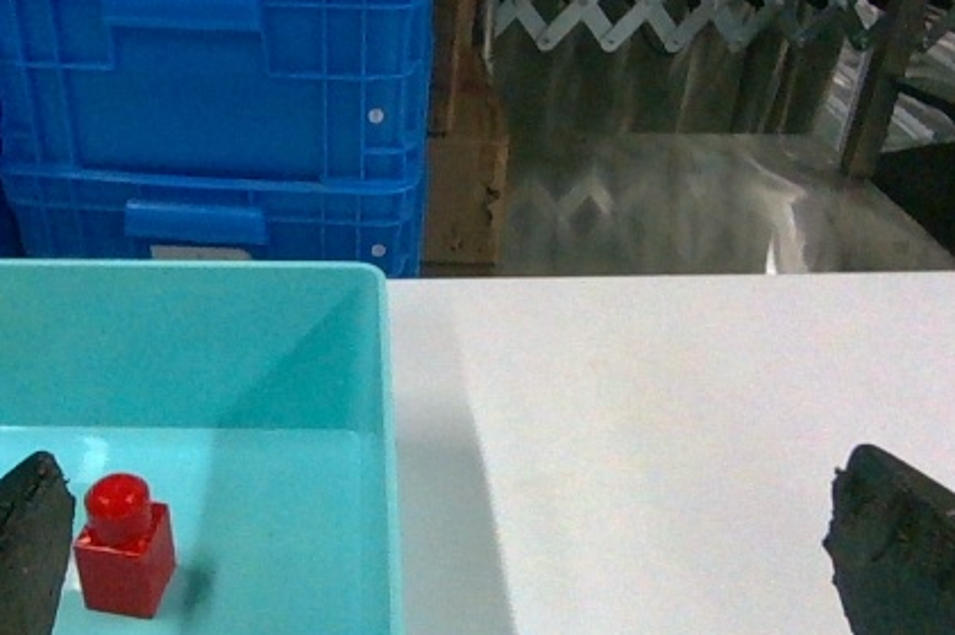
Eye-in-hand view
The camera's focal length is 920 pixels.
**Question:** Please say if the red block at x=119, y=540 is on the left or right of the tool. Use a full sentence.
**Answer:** Horizontally, the red block at x=119, y=540 is offset from the gripper to the left.

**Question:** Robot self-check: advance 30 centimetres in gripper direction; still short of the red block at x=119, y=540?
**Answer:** Nope

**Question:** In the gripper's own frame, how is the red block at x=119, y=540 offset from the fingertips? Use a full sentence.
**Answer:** Move the gripper 10.7 centimetres left, 21.5 centimetres down and 17.9 centimetres forward.

